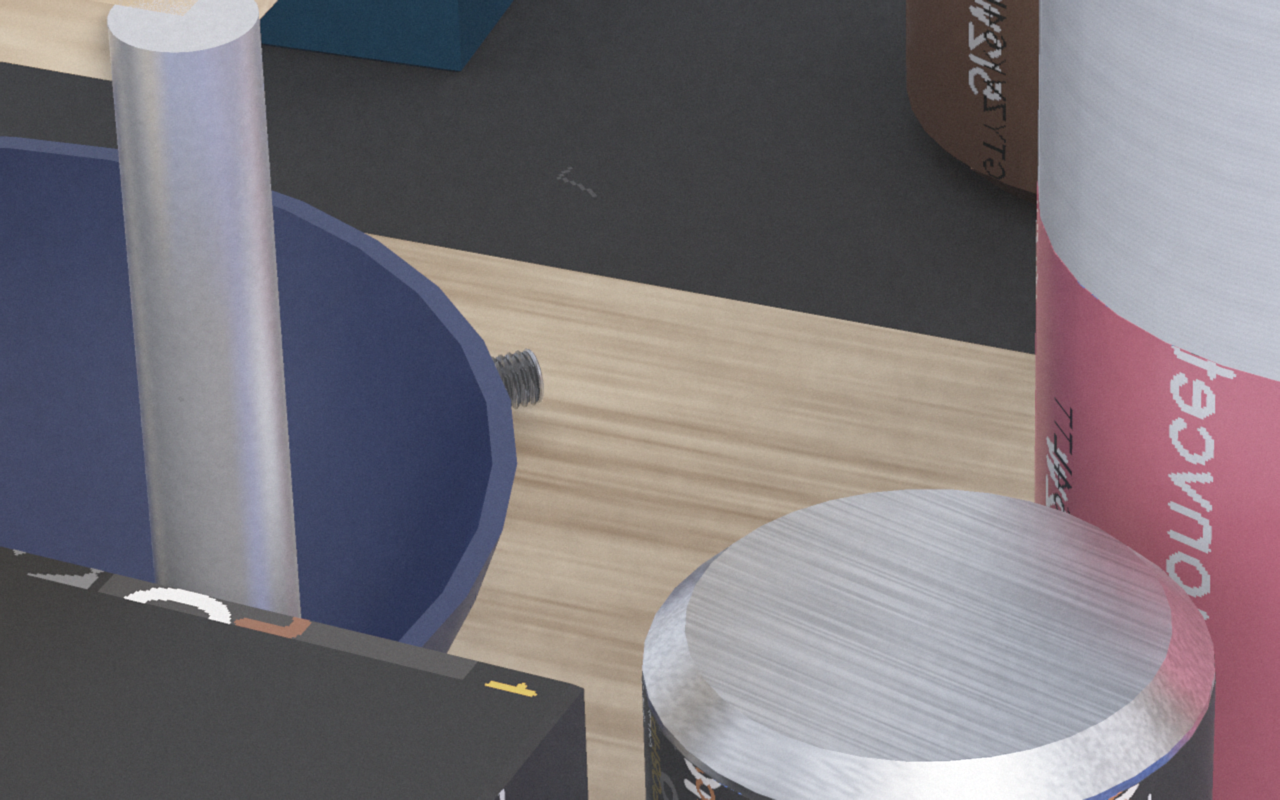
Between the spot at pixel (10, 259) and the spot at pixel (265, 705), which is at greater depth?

Between the spot at pixel (10, 259) and the spot at pixel (265, 705), the one lying at greater depth is the spot at pixel (10, 259).

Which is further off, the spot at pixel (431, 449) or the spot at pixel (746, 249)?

Between the spot at pixel (431, 449) and the spot at pixel (746, 249), the greater distance from the camera belongs to the spot at pixel (746, 249).

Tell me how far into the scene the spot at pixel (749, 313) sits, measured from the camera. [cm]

From the lens, the spot at pixel (749, 313) is about 83.9 cm away.

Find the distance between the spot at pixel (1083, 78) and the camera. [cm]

The z-distance from the camera to the spot at pixel (1083, 78) is 55.5 cm.

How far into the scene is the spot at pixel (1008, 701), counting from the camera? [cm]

As far as I can tell, the spot at pixel (1008, 701) is 53.7 cm from the camera.

